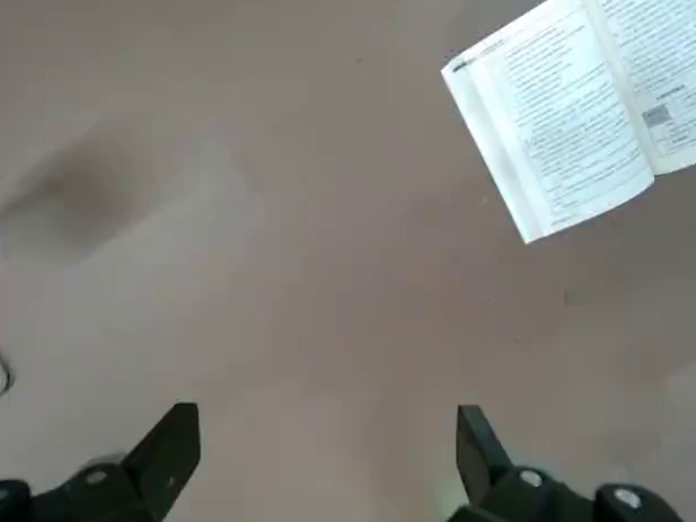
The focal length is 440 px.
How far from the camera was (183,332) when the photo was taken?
0.591 m

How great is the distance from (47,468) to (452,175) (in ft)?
2.367

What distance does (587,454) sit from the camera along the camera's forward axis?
2.070ft

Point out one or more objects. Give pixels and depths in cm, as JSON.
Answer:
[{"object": "book", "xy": [589, 106], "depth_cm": 48.3}]

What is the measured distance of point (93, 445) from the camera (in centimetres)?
64.0

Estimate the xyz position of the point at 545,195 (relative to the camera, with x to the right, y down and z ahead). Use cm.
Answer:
(23.7, -7.9, 52.2)

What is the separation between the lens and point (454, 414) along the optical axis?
617 mm

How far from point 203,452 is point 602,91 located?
0.704 m

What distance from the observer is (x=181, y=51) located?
19.80 inches

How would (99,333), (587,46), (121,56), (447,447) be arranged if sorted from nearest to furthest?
(587,46), (121,56), (99,333), (447,447)

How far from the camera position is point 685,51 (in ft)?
1.532

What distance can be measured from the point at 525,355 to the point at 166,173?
0.525 metres

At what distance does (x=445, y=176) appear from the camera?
535 millimetres

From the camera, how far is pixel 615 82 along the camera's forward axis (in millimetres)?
492

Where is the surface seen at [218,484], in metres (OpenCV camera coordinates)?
(-0.196, 0.338, 0.654)

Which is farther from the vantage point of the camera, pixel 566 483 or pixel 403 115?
pixel 566 483

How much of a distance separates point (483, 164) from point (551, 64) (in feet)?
0.410

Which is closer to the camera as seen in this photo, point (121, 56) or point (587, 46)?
point (587, 46)
